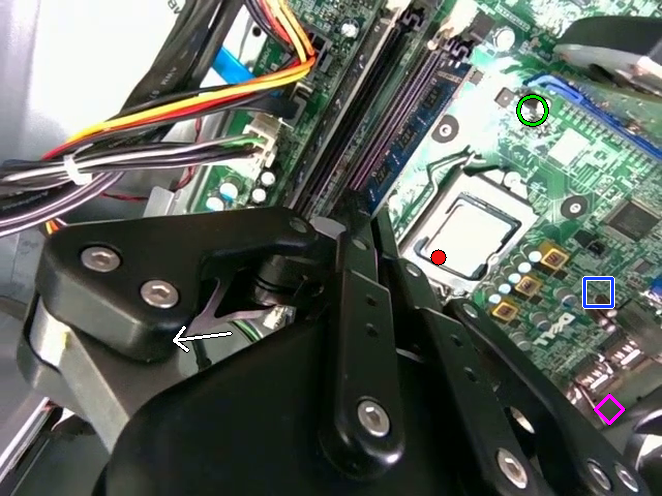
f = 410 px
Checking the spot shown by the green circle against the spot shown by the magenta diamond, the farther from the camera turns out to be the spot shown by the magenta diamond.
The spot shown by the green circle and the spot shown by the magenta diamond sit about 17.7 cm from each other.
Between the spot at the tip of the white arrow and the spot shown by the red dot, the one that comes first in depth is the spot at the tip of the white arrow.
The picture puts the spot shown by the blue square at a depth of 21.6 cm.
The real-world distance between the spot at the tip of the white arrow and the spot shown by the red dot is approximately 15.0 cm.
